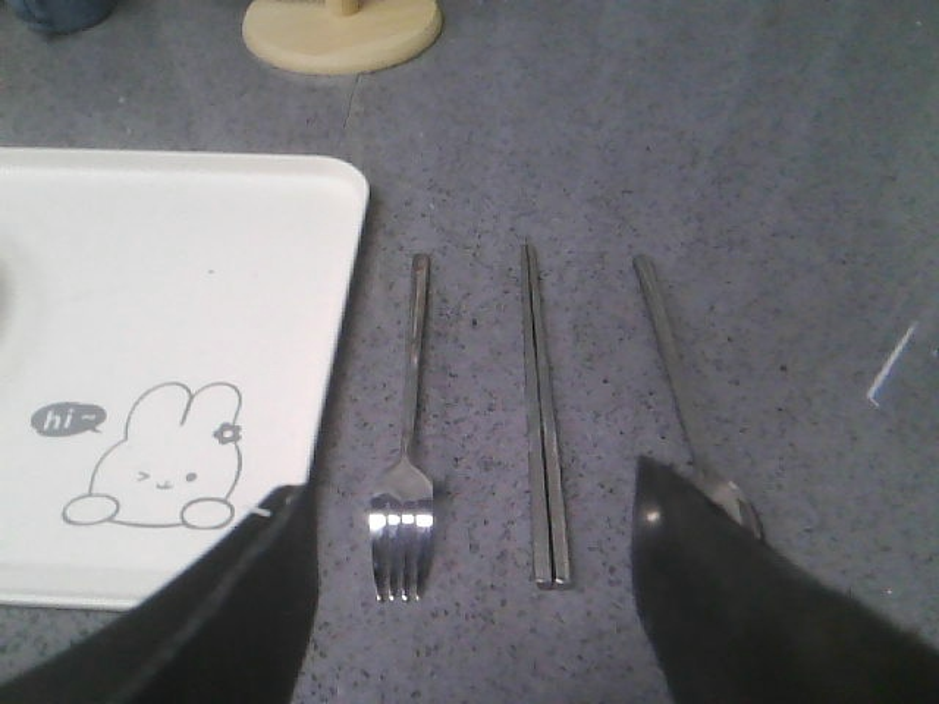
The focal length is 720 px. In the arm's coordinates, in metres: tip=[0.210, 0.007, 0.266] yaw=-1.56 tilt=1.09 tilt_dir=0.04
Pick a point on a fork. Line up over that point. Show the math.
Fork: pixel (402, 502)
Where the gripper would land: below the picture
Error right in the picture: about -0.037 m
Error up in the picture: about 0.086 m
Picture right, in the arm's axes = (cos(yaw), sin(yaw)) = (cos(-1.56), sin(-1.56)) = (0.011, -1.000)
Picture up, in the arm's axes = (-sin(yaw), cos(yaw)) = (1.000, 0.011)
Move = error right * picture right + error up * picture up = -0.037 * (0.011, -1.000) + 0.086 * (1.000, 0.011) = (0.086, 0.038) m
New position = tip + move = (0.210, 0.007) + (0.086, 0.038) = (0.296, 0.045) m
Distance to move = sqrt(0.086^2 + 0.038^2) = 0.094 m
Lined up before moving (within 0.02 m)? 0.094 >= 0.02, so no
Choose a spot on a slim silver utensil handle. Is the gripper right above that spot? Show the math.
Slim silver utensil handle: pixel (421, 263)
Where the gripper would land: below the picture
Error right in the picture: about -0.036 m
Error up in the picture: about 0.229 m
Picture right, in the arm's axes = (cos(yaw), sin(yaw)) = (cos(-1.56), sin(-1.56)) = (0.011, -1.000)
Picture up, in the arm's axes = (-sin(yaw), cos(yaw)) = (1.000, 0.011)
Move = error right * picture right + error up * picture up = -0.036 * (0.011, -1.000) + 0.229 * (1.000, 0.011) = (0.229, 0.039) m
New position = tip + move = (0.210, 0.007) + (0.229, 0.039) = (0.439, 0.046) m
Distance to move = sqrt(0.229^2 + 0.039^2) = 0.232 m
Lined up (within 0.02 m)? 0.232 >= 0.02, so no
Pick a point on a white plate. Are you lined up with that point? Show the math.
White plate: pixel (173, 285)
Where the gripper would land: below the picture
Error right in the picture: about -0.162 m
Error up in the picture: about 0.214 m
Picture right, in the arm's axes = (cos(yaw), sin(yaw)) = (cos(-1.56), sin(-1.56)) = (0.011, -1.000)
Picture up, in the arm's axes = (-sin(yaw), cos(yaw)) = (1.000, 0.011)
Move = error right * picture right + error up * picture up = -0.162 * (0.011, -1.000) + 0.214 * (1.000, 0.011) = (0.212, 0.164) m
New position = tip + move = (0.210, 0.007) + (0.212, 0.164) = (0.422, 0.171) m
Distance to move = sqrt(0.212^2 + 0.164^2) = 0.268 m
Lined up (within 0.02 m)? 0.268 >= 0.02, so no
